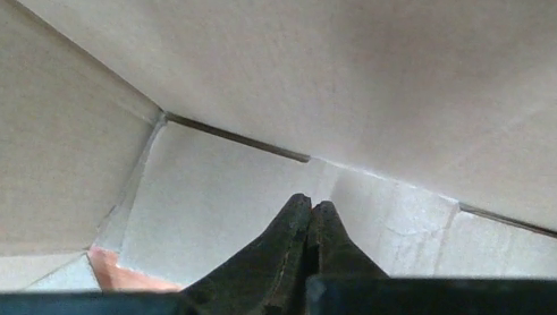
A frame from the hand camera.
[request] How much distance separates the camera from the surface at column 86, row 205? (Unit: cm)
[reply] Estimated at 19.4 centimetres.
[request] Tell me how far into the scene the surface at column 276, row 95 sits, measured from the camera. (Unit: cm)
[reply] Around 13.1 centimetres.
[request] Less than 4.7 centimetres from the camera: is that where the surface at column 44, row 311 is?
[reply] yes
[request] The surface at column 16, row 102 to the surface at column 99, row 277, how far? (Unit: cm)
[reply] About 8.9 centimetres, straight-line.
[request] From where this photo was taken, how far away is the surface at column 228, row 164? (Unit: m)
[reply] It's roughly 0.196 metres from the lens.
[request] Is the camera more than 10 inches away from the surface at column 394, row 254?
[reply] no
